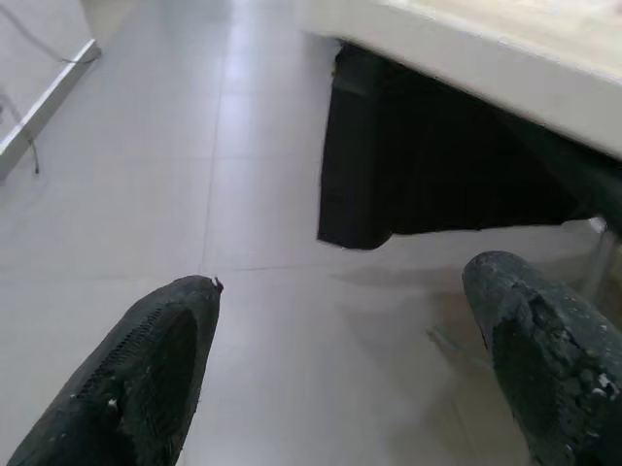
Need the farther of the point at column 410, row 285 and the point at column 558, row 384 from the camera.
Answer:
point at column 410, row 285
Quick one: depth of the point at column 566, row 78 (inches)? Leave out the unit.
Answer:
8.3
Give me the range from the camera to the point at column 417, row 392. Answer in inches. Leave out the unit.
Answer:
33.0
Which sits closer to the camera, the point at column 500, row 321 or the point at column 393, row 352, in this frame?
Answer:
point at column 500, row 321
